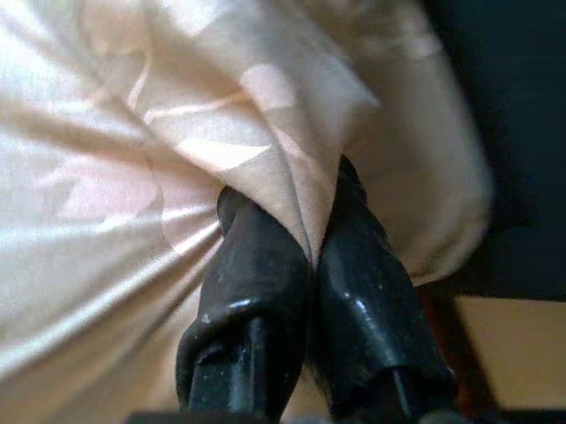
Compute the depth of the surface at (165, 205) in camera coordinates.
(A) 17 cm (B) 10 cm
Answer:
B
distance camera the surface at (322, 256)
(A) 17 cm (B) 6 cm (C) 29 cm (D) 10 cm
Answer:
B
The surface at (276, 147) or the surface at (190, 207): which one is farther away from the camera?
(A) the surface at (276, 147) (B) the surface at (190, 207)
Answer:
B
How far are the surface at (276, 147) and the surface at (278, 253) from each other? Roughly is fine.
Answer:
2 cm.
Depth to the surface at (278, 253), please.
(A) 3 cm (B) 6 cm (C) 11 cm
Answer:
B
What's the range from the camera to the surface at (191, 338)?
(A) 3 cm (B) 20 cm (C) 11 cm (D) 6 cm
Answer:
D
Can you tell how far the surface at (299, 241) is from the camera?
(A) 6 cm (B) 4 cm
Answer:
A
